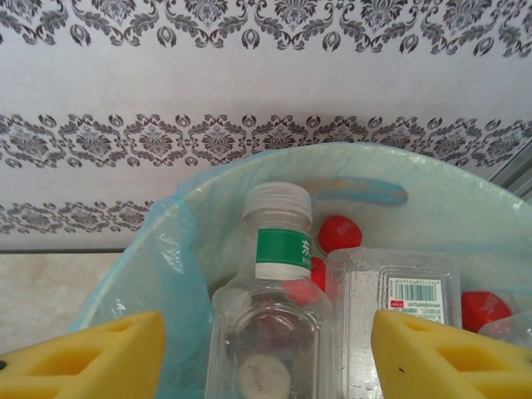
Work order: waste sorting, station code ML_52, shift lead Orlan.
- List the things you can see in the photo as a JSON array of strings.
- ["clear plastic bottle", "clear plastic container", "red objects", "bin with a plastic liner", "patterned wall", "yellow gripper fingers"]
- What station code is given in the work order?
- The station code is ML_52.
- Is the bin seen at (465,199) right of the gripper or left of it?
- Should be right.
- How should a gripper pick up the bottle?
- By the neck, with a gentle grip.
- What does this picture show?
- A view down into a lined bin holding discarded plastic packaging and some red items, against a wall with a dark ornamental pattern.
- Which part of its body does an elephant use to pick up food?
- Its trunk.
